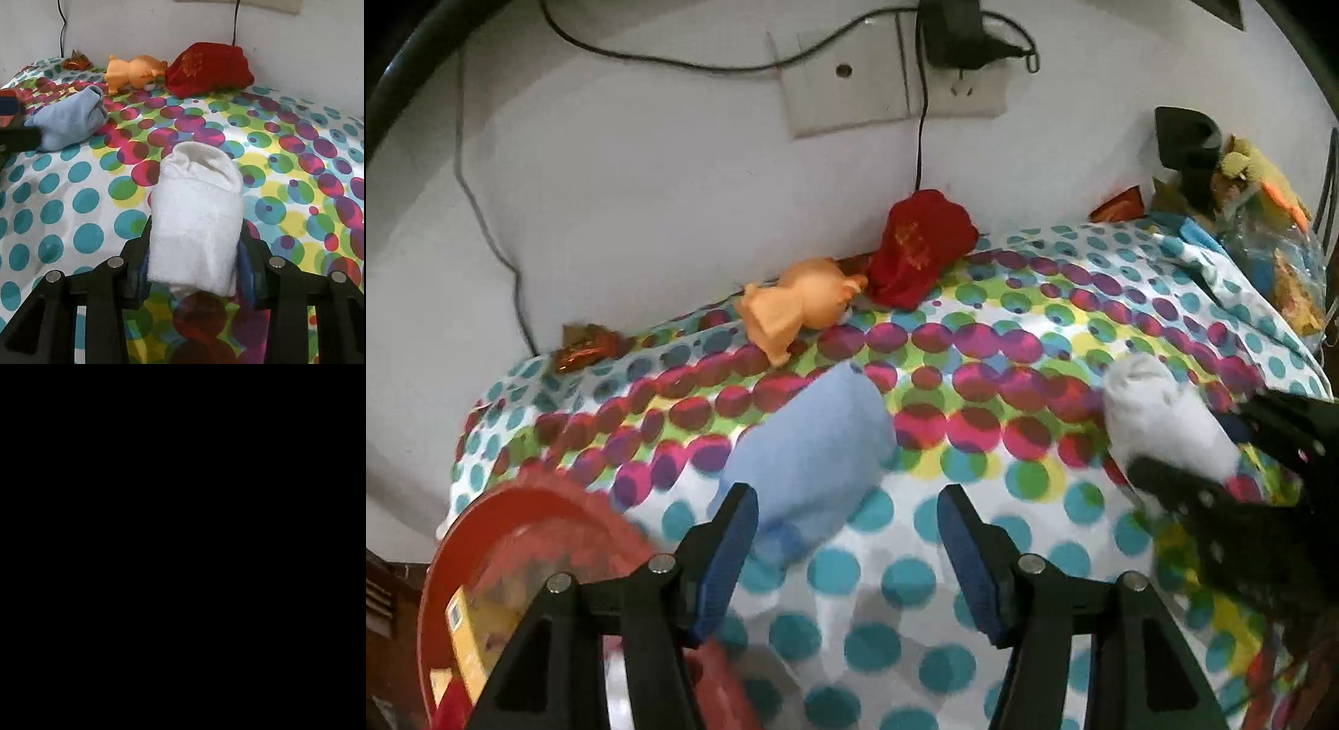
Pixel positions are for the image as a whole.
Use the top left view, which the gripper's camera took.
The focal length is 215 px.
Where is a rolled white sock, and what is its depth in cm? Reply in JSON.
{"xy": [197, 220], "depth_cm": 8.3}
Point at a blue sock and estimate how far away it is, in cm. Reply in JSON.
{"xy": [72, 118], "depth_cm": 17.8}
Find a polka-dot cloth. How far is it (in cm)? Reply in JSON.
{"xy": [319, 209], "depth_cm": 14.8}
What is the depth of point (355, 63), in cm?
19.5
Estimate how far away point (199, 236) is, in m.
0.080
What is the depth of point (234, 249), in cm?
8.3
